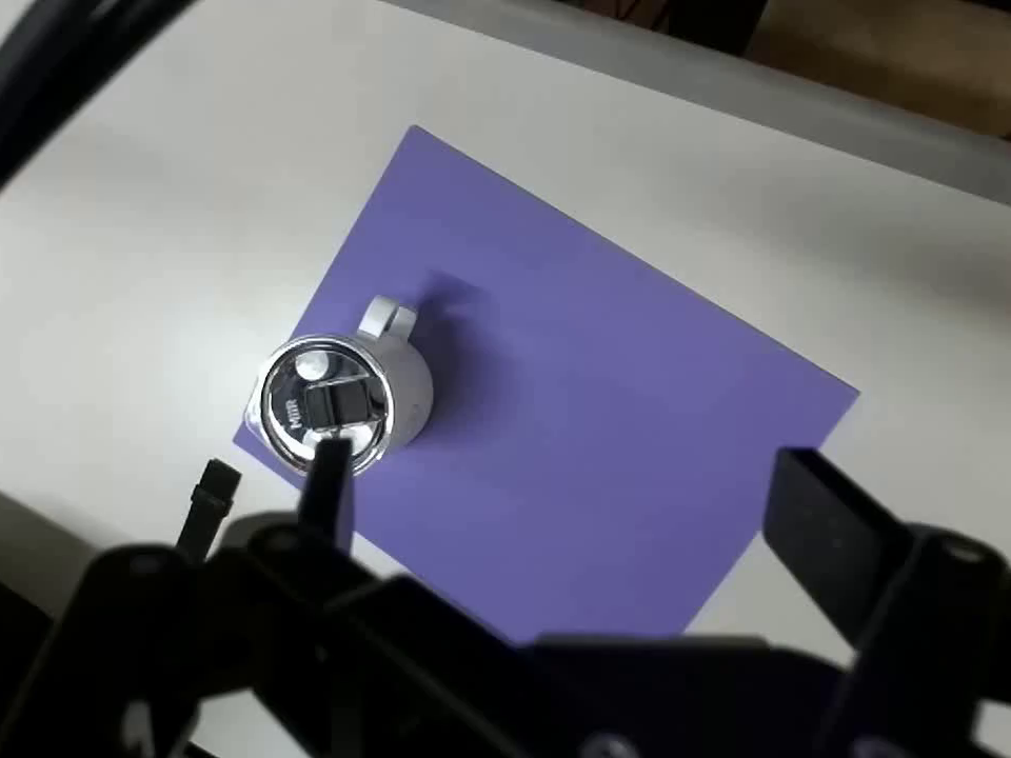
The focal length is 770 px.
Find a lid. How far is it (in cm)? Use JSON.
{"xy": [301, 397], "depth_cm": 44.5}
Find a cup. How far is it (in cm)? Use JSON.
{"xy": [413, 394], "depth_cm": 46.8}
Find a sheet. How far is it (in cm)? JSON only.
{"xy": [585, 359], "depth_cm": 50.1}
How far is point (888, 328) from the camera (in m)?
0.455
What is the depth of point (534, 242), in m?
0.502
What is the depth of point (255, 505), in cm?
57.2
